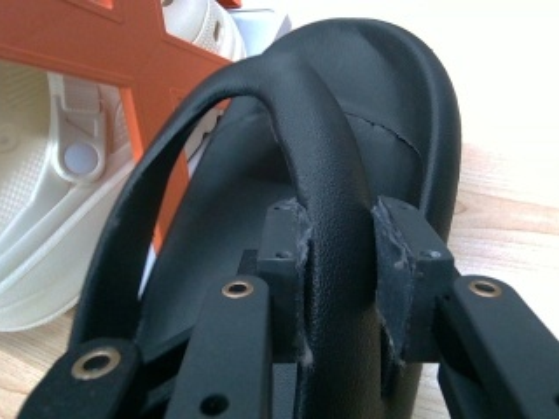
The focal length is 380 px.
Between the point at (465, 93) and the point at (407, 173), what's closest to the camera?
I'd say the point at (407, 173).

Between the point at (372, 257) and the point at (229, 60), what's closest to the camera?
I'd say the point at (372, 257).

Between the point at (540, 376) and the point at (124, 27), what's closest to the camera?
I'd say the point at (540, 376).

Tell me how far into the scene the point at (126, 91) sits, measured from the camera. I need it in inches.
It's roughly 7.1 in from the lens.

If you measured straight from the point at (372, 257) to the point at (229, 60) with a ruler, what would you get (inches)?
It's about 7.6 in.

Based on this photo, what's the distance between the point at (124, 27) and the point at (540, 376) (inches)?
7.6 in

